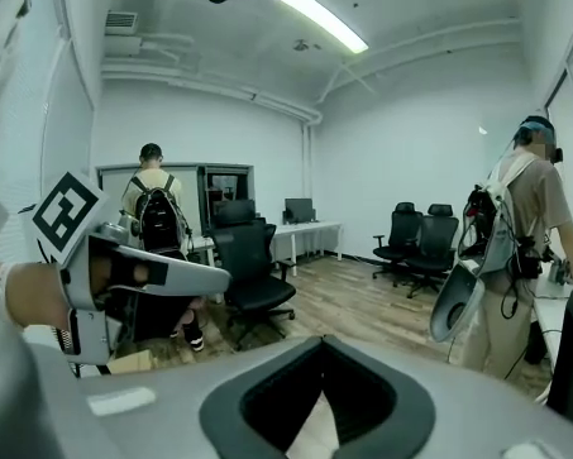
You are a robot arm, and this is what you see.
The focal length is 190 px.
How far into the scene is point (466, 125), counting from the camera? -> 183.0 cm
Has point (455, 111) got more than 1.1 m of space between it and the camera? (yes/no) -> yes
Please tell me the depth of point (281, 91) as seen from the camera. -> 333.2 cm
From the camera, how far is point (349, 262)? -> 364.1 cm
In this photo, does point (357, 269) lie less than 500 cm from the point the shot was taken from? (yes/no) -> yes
